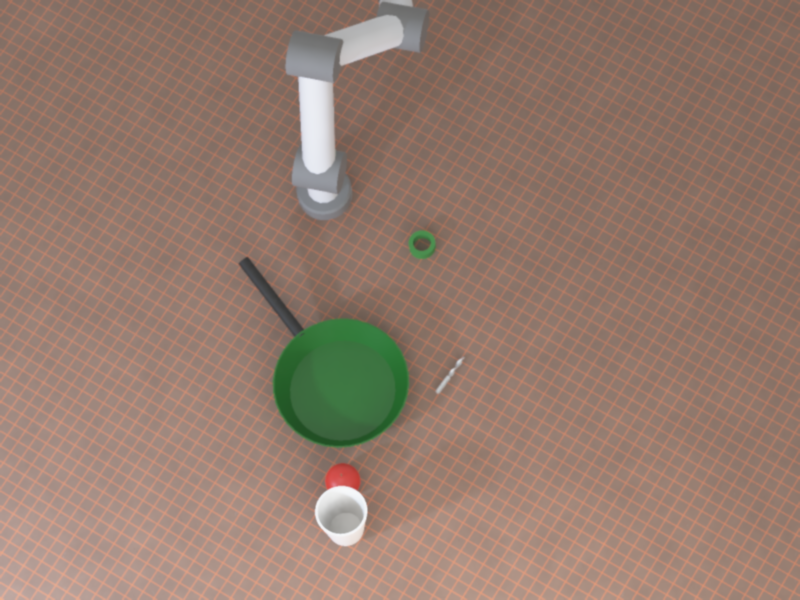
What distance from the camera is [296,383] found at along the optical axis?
204.79 inches

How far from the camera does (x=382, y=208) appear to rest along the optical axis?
17.441ft

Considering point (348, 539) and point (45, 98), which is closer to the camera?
point (348, 539)

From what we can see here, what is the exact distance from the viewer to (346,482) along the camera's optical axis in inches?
199.92

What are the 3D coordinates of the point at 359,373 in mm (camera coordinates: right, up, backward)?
(-71, -130, -5201)

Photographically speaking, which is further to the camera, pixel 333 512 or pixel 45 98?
pixel 45 98

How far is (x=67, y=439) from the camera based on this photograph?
17.042 ft

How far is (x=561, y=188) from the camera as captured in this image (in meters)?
5.309

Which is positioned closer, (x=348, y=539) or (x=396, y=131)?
(x=348, y=539)

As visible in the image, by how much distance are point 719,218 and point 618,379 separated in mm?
355

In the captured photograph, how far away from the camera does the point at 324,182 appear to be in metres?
5.188

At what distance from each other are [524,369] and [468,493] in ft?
0.812

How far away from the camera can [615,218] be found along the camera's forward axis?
528.2 centimetres

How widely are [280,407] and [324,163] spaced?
1.423ft

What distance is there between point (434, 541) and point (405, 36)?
872mm

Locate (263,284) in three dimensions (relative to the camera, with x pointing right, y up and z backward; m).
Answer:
(-0.241, 0.027, -5.207)

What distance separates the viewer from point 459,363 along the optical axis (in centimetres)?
519.4

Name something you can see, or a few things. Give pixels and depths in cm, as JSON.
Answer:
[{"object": "pan", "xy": [335, 376], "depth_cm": 520.2}]
